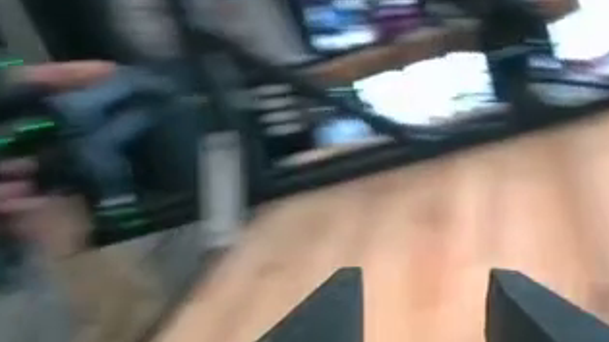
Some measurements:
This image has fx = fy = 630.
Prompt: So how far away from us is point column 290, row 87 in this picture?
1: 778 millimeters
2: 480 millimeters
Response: 1

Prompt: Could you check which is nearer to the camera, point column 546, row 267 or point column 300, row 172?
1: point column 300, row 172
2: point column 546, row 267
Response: 2

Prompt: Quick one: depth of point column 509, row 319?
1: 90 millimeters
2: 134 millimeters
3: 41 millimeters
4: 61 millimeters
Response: 1

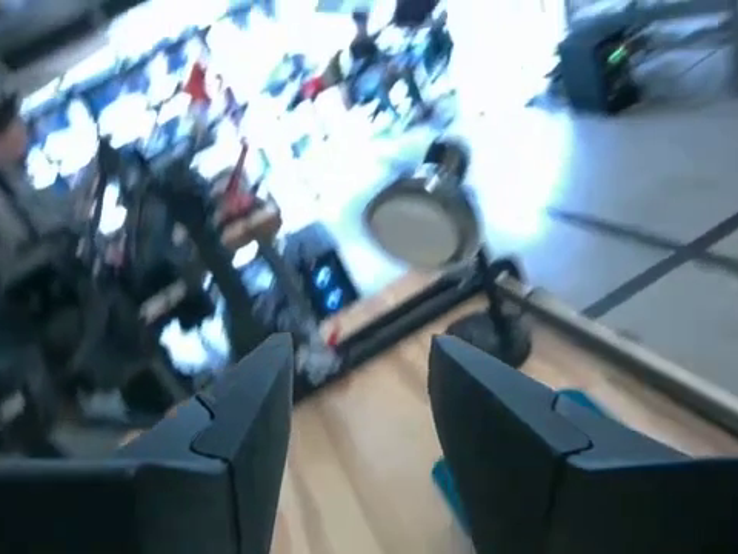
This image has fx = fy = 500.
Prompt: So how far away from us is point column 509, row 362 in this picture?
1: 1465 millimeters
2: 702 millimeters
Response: 2

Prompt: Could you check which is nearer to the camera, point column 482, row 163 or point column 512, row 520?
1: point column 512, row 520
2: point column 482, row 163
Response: 1

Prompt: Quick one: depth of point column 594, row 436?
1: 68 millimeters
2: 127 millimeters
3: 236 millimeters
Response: 1

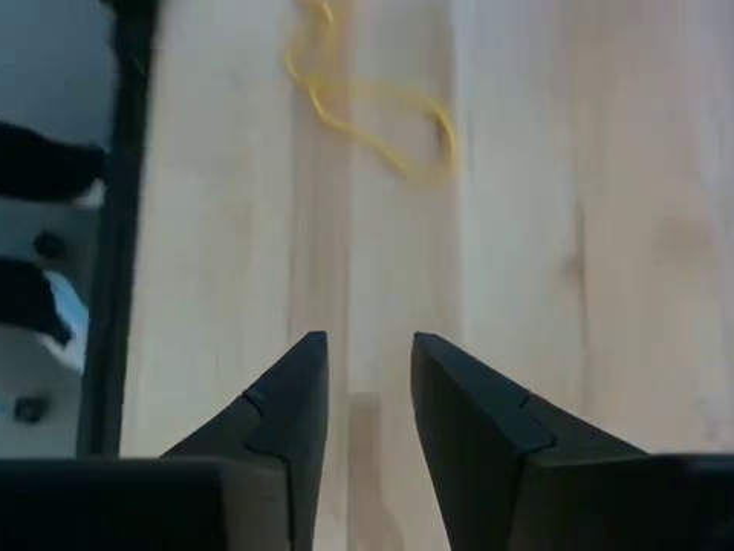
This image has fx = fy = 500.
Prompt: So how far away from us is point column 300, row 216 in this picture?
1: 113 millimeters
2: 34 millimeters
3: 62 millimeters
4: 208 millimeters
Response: 4

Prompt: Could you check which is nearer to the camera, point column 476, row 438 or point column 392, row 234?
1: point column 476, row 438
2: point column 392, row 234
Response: 1

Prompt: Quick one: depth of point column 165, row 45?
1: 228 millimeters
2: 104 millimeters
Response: 1

